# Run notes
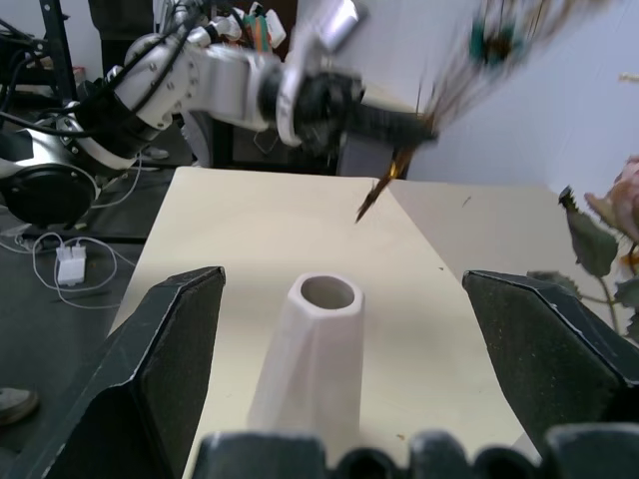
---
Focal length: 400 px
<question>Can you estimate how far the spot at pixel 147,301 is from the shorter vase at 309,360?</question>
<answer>roughly 16.2 cm</answer>
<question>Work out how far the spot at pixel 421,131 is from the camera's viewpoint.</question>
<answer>roughly 28.7 cm</answer>
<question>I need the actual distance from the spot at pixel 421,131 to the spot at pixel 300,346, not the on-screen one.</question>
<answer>roughly 17.7 cm</answer>
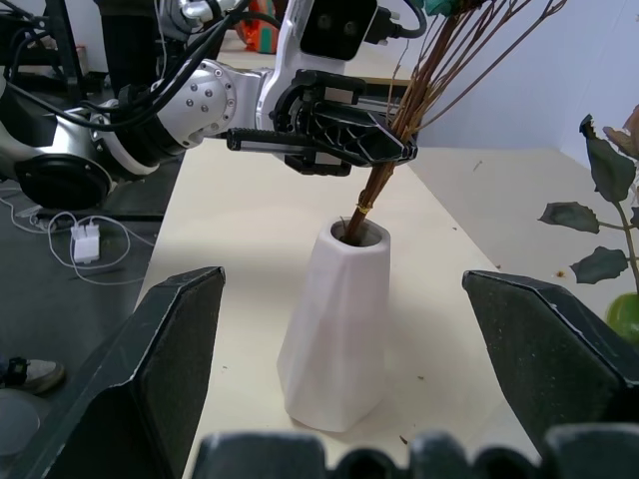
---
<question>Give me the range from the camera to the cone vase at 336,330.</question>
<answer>roughly 23.8 cm</answer>
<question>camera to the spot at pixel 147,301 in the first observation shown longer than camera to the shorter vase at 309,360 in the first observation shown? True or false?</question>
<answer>false</answer>
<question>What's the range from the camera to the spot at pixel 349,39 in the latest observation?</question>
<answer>roughly 22.3 cm</answer>
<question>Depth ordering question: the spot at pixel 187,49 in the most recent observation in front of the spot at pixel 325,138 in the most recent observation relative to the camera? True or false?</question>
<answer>false</answer>
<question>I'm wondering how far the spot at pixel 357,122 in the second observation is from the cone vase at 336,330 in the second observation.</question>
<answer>roughly 12.0 cm</answer>
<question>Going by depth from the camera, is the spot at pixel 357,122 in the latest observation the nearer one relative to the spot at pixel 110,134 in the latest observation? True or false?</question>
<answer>true</answer>
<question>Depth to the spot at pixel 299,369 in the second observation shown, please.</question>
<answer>roughly 26.2 cm</answer>
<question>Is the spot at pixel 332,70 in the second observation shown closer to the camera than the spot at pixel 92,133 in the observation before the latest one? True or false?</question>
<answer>true</answer>
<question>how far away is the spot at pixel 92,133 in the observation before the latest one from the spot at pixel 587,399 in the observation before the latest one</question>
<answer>roughly 36.6 cm</answer>
